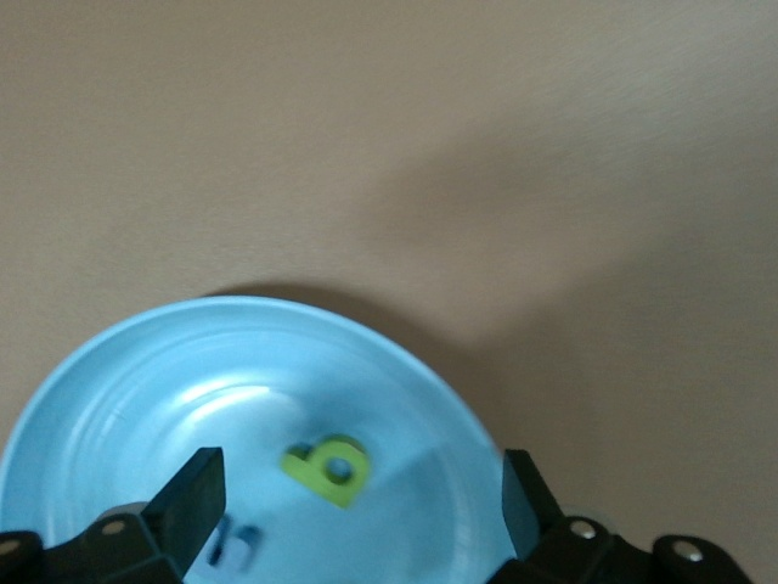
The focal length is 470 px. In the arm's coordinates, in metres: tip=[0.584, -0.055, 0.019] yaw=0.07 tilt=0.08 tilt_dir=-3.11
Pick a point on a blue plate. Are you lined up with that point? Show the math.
Blue plate: pixel (255, 377)
Spot straight below the gripper: (369, 456)
Offset right in the image ≈ -0.045 m
Offset up in the image ≈ 0.029 m
Image right, in the arm's axes = (cos(yaw), sin(yaw)) = (cos(0.07), sin(0.07)) = (0.998, 0.070)
Image up, in the arm's axes = (-sin(yaw), cos(yaw)) = (-0.070, 0.998)
Move = offset right × image right + offset up × image up = -0.045 × (0.998, 0.070) + 0.029 × (-0.070, 0.998) = (-0.047, 0.026) m
Goal = tip + move = (0.584, -0.055) + (-0.047, 0.026) = (0.537, -0.029) m
Distance to move = √((-0.047)² + 0.026²) = 0.054 m
Lined up (within 0.02 m)? 0.054 ≥ 0.02, so no
